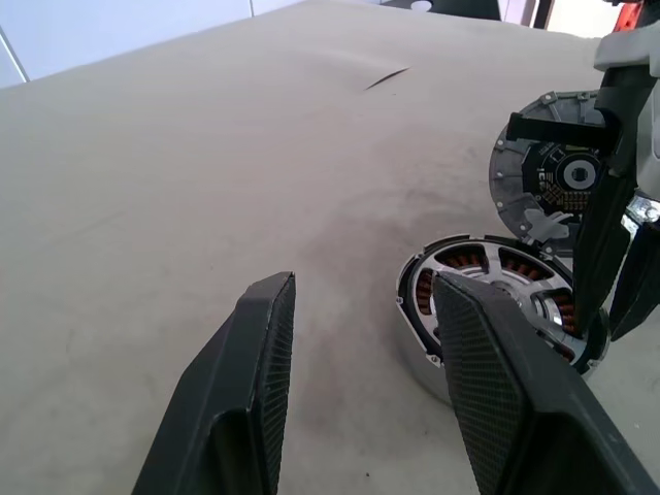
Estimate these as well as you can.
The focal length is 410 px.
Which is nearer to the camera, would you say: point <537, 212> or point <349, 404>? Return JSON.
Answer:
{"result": "point <349, 404>"}
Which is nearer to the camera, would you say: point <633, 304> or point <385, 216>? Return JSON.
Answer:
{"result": "point <633, 304>"}
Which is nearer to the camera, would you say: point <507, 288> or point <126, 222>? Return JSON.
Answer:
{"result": "point <507, 288>"}
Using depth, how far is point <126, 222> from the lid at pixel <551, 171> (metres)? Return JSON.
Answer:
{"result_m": 0.256}
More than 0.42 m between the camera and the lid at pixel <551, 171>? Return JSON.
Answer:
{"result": false}
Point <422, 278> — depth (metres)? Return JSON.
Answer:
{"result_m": 0.205}
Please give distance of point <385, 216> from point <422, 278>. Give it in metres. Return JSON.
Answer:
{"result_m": 0.074}
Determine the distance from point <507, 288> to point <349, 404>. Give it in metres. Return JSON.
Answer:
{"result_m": 0.089}
